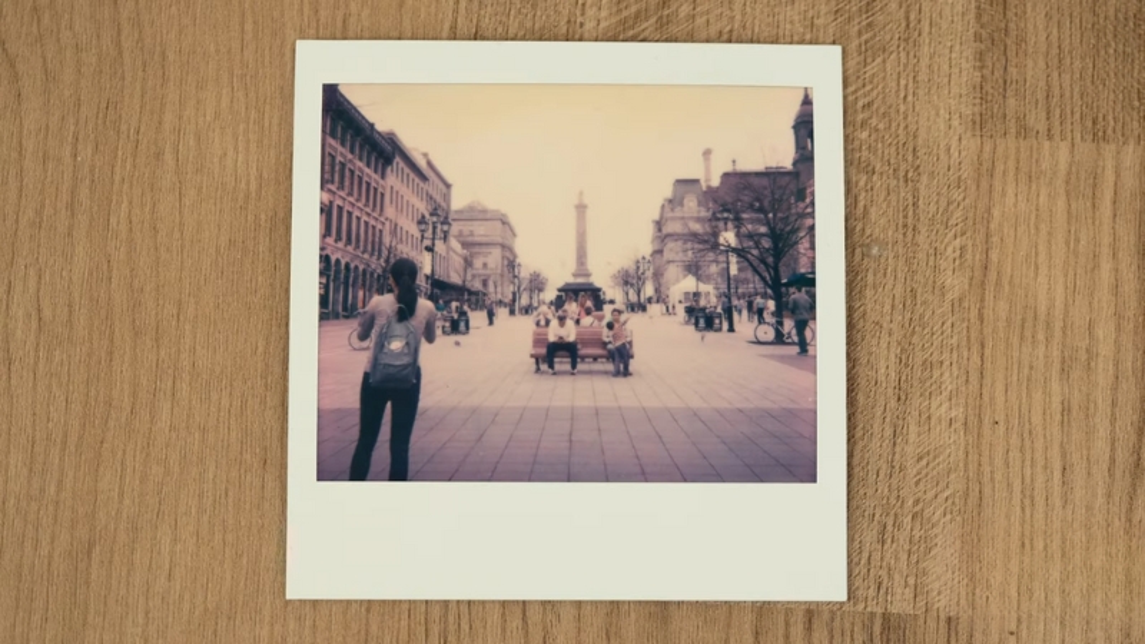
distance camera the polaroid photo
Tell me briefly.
About 7.2 inches from the camera.

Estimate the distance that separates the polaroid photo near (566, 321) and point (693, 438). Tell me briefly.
About 1.3 inches.

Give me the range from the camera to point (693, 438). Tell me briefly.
It's roughly 7.2 inches from the lens.

